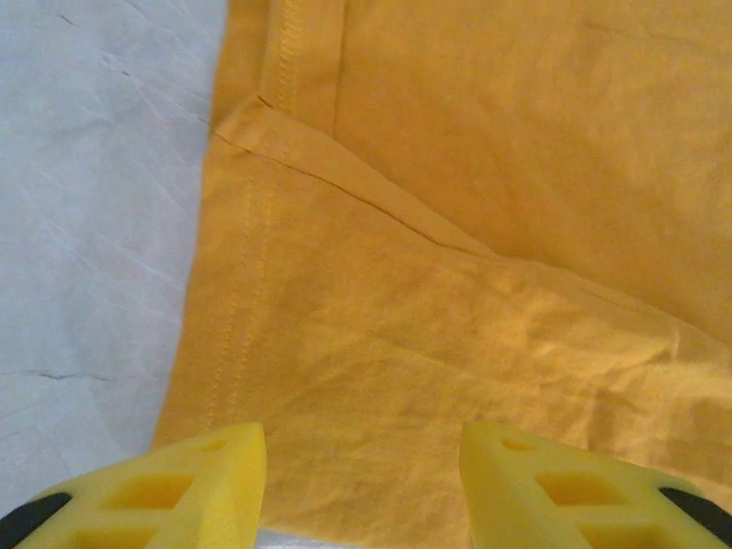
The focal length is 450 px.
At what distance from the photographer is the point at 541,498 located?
6.2 cm

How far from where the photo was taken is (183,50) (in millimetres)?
159

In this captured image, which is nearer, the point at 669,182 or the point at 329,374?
the point at 329,374

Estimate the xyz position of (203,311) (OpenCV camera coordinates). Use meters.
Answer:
(-0.047, 0.011, 0.136)

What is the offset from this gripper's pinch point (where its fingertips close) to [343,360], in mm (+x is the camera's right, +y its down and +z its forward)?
(-6, -9, 45)

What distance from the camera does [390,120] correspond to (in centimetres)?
16.2

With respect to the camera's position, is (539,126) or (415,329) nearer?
(415,329)

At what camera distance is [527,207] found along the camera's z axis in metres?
0.164

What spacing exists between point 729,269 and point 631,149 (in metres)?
0.059

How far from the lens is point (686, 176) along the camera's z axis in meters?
0.172

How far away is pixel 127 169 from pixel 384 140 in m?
0.091

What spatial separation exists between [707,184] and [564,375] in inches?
3.89

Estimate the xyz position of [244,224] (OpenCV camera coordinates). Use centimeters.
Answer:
(-3.4, -1.5, 13.1)

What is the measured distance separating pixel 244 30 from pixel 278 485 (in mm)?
155

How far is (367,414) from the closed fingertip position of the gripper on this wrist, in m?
0.048

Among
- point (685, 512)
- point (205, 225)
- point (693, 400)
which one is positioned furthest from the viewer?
point (693, 400)

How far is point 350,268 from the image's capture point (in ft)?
0.430

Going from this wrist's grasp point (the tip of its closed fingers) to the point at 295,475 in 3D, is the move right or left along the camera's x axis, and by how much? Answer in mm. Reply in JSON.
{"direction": "left", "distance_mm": 20}

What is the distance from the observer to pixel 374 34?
0.539ft

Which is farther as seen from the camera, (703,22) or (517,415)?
(703,22)

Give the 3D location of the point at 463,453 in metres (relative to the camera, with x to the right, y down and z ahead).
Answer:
(0.021, 0.036, 0.092)

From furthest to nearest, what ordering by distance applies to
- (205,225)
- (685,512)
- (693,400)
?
(693,400), (205,225), (685,512)

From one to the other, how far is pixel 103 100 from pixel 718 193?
0.231 metres

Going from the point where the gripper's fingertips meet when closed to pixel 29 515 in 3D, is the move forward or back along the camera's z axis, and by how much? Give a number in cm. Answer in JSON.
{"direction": "back", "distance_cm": 3.4}

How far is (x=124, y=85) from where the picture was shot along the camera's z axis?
0.513 ft

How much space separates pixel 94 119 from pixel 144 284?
0.198 ft

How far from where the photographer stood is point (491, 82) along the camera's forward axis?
0.548ft
